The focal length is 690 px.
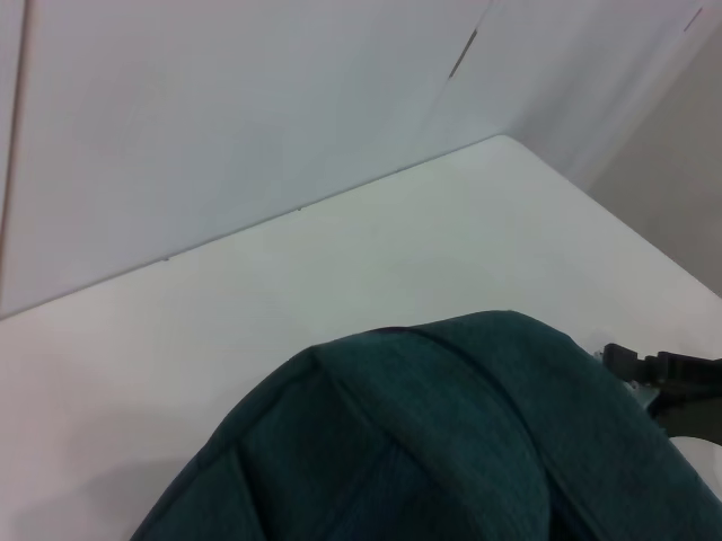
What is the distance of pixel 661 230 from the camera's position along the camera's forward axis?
1.635m

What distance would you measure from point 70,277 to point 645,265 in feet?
1.922

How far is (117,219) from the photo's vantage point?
392 mm

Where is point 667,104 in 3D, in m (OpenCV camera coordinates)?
(0.687, -0.373, 1.522)

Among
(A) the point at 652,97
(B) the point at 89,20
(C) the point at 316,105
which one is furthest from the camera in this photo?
(A) the point at 652,97

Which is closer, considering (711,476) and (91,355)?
(91,355)

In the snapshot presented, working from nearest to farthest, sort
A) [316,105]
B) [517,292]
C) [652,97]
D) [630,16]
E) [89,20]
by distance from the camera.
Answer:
[89,20], [316,105], [517,292], [630,16], [652,97]

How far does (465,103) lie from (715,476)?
386 mm

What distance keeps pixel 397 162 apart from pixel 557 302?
0.639 feet

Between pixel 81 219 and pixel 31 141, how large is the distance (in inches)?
2.79

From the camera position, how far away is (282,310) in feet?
1.552

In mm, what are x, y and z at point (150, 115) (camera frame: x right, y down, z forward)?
(-103, -80, 349)

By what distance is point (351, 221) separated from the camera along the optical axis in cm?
57.8

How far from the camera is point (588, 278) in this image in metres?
0.674

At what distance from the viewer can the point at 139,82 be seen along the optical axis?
0.327 metres

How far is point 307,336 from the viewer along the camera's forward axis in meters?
0.466

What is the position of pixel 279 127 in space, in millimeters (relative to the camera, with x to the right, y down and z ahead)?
(-48, -95, 446)

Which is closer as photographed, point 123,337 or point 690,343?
point 123,337

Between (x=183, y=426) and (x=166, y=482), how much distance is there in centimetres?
3.5

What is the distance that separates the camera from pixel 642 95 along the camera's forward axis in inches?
51.69

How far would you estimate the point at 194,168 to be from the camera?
409 millimetres

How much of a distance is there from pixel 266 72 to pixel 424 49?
0.553ft
